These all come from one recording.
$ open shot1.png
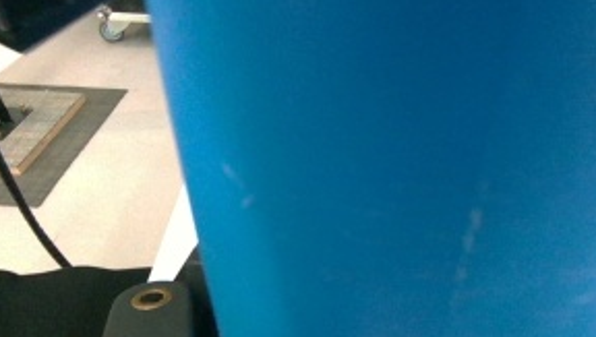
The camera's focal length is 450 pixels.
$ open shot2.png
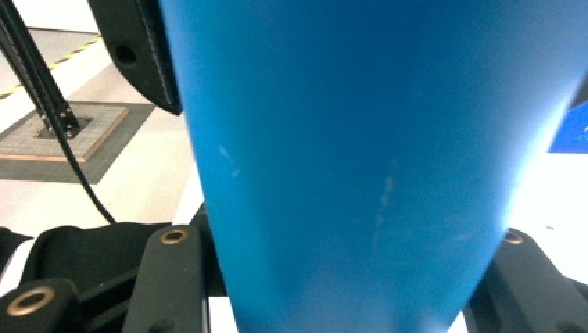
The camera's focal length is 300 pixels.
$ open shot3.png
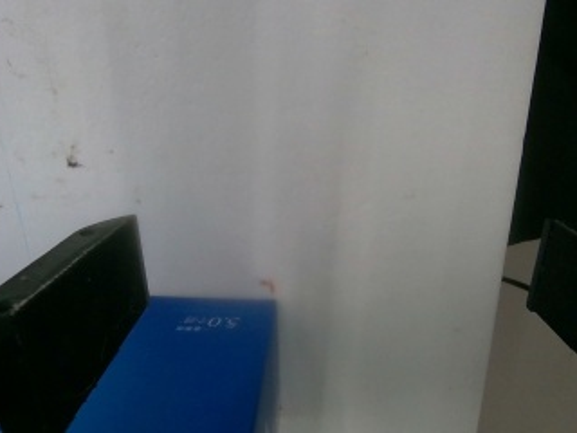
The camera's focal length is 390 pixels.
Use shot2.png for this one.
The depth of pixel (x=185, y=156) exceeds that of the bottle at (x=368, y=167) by 133.6 centimetres.
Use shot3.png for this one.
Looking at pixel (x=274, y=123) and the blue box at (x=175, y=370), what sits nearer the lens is the blue box at (x=175, y=370).
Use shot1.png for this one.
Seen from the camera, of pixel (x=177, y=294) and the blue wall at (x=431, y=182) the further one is pixel (x=177, y=294).
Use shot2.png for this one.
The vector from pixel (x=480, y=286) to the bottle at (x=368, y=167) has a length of 5.1 centimetres.
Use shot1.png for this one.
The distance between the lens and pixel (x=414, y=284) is 4.8 centimetres.
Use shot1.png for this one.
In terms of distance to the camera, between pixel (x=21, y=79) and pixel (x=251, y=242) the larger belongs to pixel (x=21, y=79).
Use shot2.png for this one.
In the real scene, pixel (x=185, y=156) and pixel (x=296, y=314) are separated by 140.7 centimetres, point to point.
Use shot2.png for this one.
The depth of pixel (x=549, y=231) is 20.4 centimetres.
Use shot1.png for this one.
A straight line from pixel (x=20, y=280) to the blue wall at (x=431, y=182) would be 35.6 centimetres long.
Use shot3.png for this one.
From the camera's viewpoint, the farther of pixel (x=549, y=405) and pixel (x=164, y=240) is pixel (x=549, y=405).
